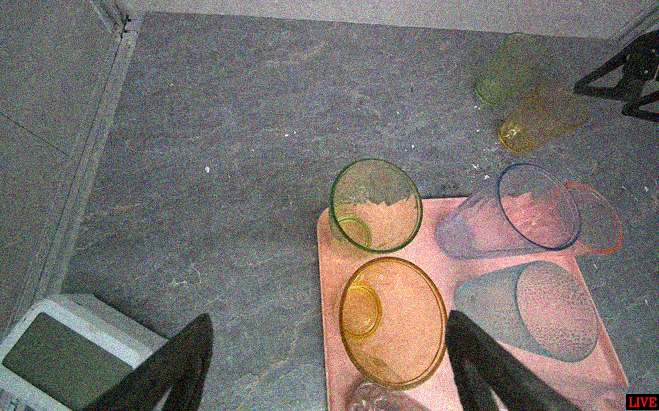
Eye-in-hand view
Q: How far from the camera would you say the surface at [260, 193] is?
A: about 352 mm
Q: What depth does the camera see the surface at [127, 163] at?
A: about 347 mm
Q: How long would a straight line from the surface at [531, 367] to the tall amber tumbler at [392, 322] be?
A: about 202 mm
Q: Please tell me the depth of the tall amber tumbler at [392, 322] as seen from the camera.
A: about 276 mm
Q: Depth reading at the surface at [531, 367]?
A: about 312 mm
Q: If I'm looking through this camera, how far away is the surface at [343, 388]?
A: about 286 mm
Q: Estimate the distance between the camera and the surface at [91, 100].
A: about 422 mm
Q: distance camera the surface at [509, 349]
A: about 315 mm
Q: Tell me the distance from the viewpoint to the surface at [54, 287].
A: about 293 mm
